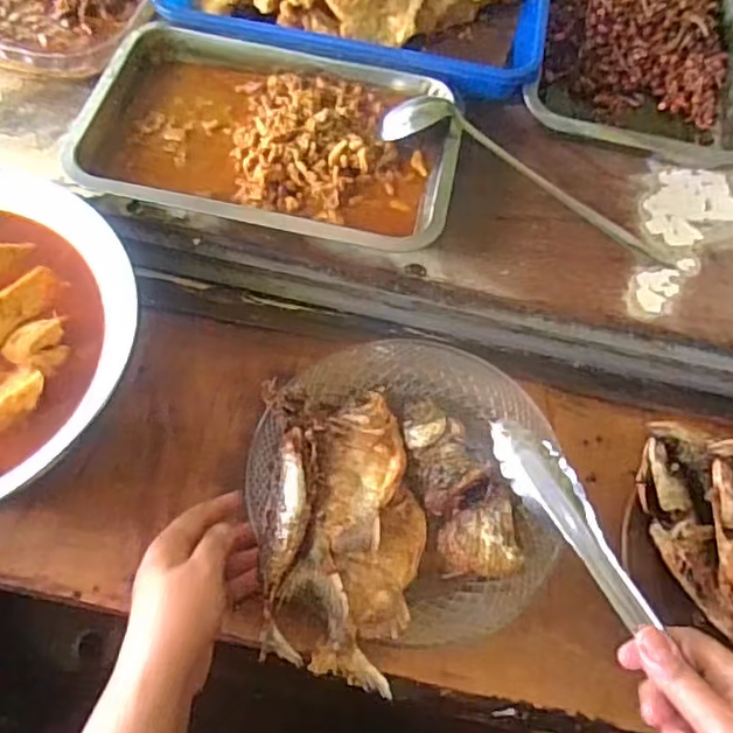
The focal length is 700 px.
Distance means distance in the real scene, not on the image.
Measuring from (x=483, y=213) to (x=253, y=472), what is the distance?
0.289 metres

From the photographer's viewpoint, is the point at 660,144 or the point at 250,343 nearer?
the point at 250,343

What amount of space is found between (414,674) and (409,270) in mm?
296

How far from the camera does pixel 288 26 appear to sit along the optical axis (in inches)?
24.68

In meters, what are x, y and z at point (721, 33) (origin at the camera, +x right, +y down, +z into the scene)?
(0.348, -0.327, 0.695)

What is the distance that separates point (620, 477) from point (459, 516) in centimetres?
14.8

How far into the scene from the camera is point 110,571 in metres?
0.471

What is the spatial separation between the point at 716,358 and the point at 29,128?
602 mm

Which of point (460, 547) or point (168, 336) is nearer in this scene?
point (460, 547)

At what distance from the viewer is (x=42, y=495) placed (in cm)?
49.6

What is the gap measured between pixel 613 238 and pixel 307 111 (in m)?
0.278

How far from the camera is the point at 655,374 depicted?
55.9 cm

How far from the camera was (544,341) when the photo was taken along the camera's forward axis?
56.1cm

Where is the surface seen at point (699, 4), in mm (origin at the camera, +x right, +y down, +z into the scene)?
(325, -355, 691)

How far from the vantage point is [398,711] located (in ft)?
1.994

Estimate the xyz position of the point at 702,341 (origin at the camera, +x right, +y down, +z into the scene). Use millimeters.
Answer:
(261, -20, 552)

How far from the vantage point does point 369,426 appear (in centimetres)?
49.9

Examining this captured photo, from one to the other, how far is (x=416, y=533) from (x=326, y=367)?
0.147 m

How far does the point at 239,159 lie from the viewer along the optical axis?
1.883 ft

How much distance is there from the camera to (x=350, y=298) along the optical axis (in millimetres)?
562

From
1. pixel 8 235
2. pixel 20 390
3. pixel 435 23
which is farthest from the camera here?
pixel 435 23

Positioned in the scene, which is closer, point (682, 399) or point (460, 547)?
point (460, 547)

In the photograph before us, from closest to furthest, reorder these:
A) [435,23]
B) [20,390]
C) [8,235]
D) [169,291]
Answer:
[20,390] < [8,235] < [169,291] < [435,23]
